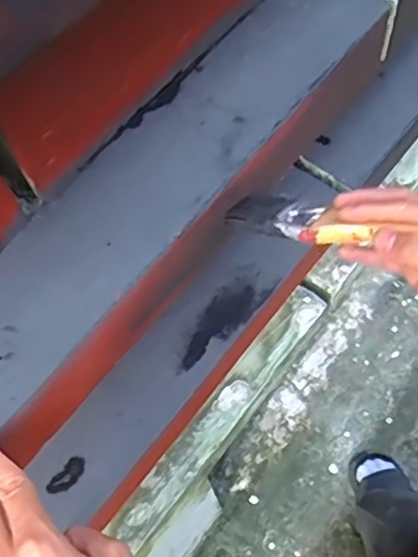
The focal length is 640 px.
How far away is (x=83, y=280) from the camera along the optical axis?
448 millimetres

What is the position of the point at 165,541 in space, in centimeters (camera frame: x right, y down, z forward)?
(-7.5, 46.8, 112.3)

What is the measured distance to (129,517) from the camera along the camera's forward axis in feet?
2.985

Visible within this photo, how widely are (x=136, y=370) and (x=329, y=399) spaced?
896 mm

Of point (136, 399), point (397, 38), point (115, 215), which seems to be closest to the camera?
point (115, 215)

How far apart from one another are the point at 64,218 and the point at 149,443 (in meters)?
0.311

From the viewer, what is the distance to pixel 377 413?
150.0cm

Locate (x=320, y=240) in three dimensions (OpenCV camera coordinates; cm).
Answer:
(7.9, -2.6, 44.8)

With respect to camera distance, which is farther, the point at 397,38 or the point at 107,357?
the point at 397,38

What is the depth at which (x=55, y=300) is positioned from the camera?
441mm

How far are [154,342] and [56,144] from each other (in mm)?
317

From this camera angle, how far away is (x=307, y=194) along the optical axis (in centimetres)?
80.1

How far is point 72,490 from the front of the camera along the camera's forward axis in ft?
2.172

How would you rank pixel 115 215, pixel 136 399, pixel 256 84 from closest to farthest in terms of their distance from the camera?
pixel 115 215
pixel 256 84
pixel 136 399

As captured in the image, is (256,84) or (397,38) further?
(397,38)

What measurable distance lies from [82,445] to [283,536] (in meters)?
0.851

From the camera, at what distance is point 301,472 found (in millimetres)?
1432

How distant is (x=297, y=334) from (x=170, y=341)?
1.161 ft

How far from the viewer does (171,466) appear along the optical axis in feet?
3.092

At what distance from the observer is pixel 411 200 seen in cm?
44.1

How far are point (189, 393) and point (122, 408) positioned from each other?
0.074m

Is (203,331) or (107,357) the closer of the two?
(107,357)

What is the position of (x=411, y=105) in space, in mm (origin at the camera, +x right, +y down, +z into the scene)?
(276, -233, 861)
